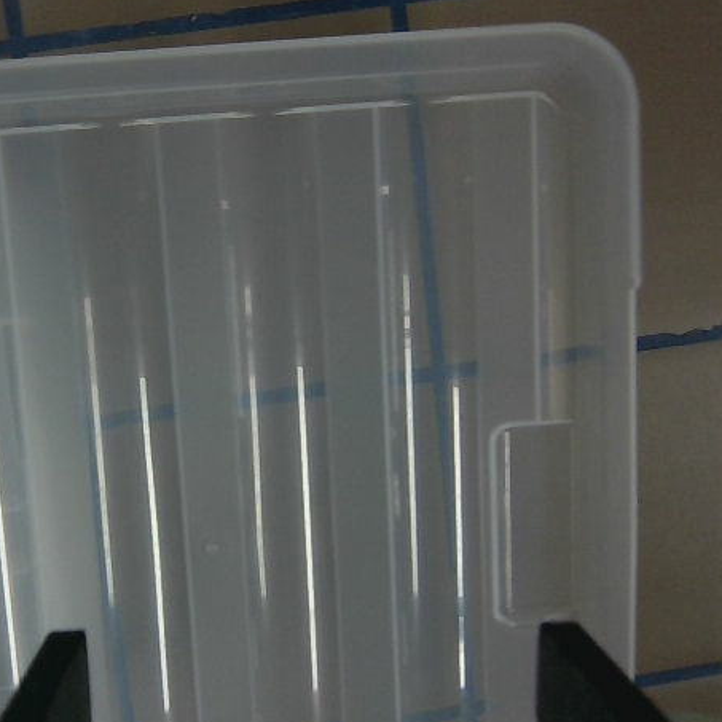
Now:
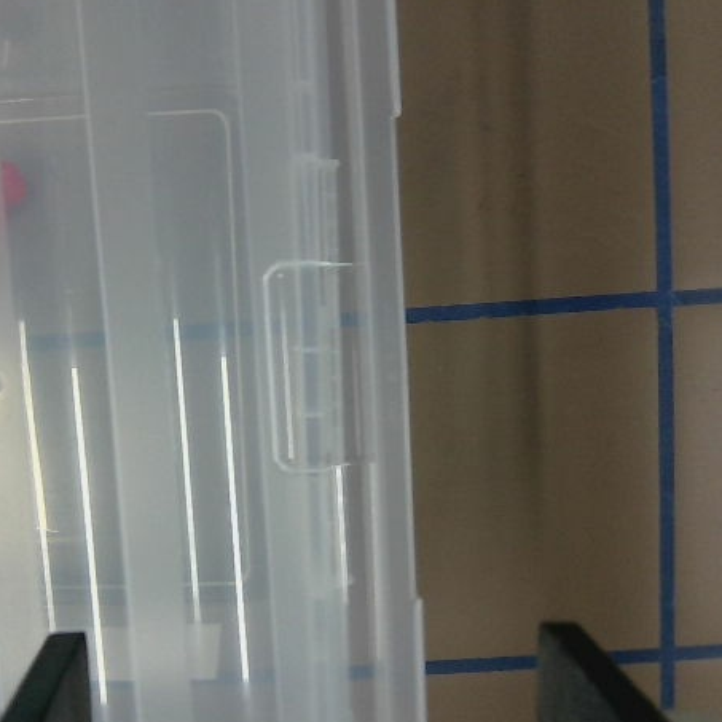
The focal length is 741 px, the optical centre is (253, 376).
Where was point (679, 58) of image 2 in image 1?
[432, 142]
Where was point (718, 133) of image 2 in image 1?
[475, 211]
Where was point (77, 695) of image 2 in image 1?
on the gripper
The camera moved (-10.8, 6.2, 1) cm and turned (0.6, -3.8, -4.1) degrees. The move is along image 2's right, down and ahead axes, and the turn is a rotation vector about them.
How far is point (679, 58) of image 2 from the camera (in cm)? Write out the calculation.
Match in image 1: (432, 142)
Lens distortion: small
Corrected for the turn = (432, 142) rotated by (-0.6, 3.8, 4.1) degrees = (501, 161)
Shift in x = 501 - 679 = -178 px
Pixels from centre = 501 - 253 = 248 px
Depth = (focal length * move right - pixels from centre * move ahead) / shift = (741 * (-10.8) - 248 * 1) / (-178) = (-8002.8 - 248) / (-178) = -8250.8 / (-178) = 46.4 cm
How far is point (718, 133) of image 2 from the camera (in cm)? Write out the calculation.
Match in image 1: (475, 211)
Lens distortion: small
Corrected for the turn = (475, 211) rotated by (-0.6, 3.8, 4.1) degrees = (540, 234)
Shift in x = 540 - 718 = -178 px
Pixels from centre = 540 - 253 = 287 px
Depth = (focal length * move right - pixels from centre * move ahead) / shift = (741 * (-10.8) - 287 * 1) / (-178) = (-8002.8 - 287) / (-178) = -8289.8 / (-178) = 46.6 cm
